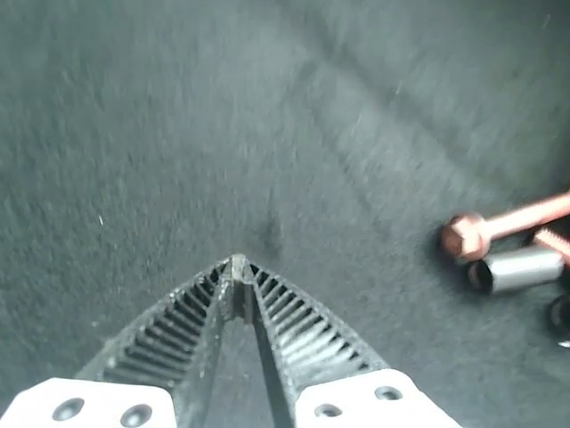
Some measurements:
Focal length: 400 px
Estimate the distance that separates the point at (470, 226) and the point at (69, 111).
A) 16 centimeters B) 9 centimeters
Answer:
A
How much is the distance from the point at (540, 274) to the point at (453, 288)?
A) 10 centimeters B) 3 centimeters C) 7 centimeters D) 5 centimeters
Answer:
B
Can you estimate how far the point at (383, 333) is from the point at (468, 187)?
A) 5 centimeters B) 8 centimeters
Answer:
B
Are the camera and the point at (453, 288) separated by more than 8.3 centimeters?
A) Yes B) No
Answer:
A
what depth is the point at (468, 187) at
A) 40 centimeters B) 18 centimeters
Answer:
B
